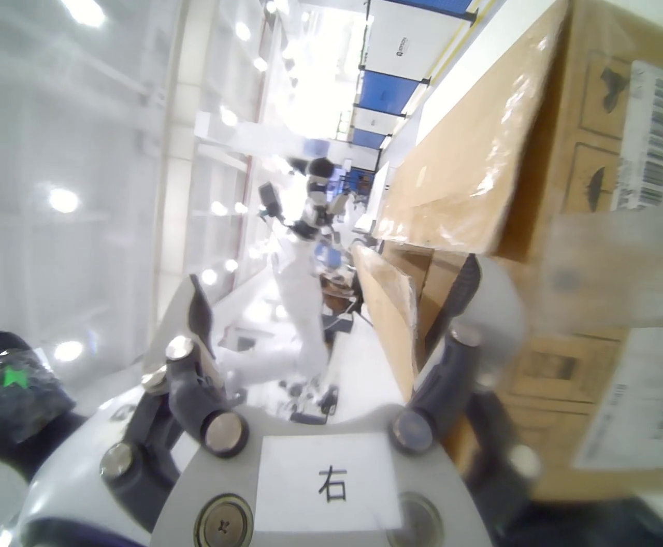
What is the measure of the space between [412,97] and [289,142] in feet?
9.80

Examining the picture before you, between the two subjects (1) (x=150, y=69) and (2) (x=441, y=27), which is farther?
(1) (x=150, y=69)

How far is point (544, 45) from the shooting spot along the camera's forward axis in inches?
3.57

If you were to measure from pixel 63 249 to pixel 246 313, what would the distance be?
4364mm

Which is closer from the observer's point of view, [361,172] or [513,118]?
[513,118]

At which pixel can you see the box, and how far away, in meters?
(466, 155), 0.150 meters

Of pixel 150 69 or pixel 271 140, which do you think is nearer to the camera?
pixel 150 69

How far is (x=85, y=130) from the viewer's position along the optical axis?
10.409 feet

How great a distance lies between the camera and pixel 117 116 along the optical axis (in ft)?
11.67

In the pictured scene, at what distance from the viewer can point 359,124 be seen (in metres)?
5.49

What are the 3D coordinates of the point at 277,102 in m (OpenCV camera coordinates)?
(-1.154, -3.985, 5.949)

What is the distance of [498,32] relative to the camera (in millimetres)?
415

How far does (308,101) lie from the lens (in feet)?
19.02

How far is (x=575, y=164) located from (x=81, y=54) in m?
4.93

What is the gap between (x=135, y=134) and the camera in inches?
154.11

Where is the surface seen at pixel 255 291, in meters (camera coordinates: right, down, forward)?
(-2.050, 0.749, 7.329)

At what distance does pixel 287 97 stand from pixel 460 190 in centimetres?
720.1

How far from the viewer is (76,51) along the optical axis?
2718 millimetres
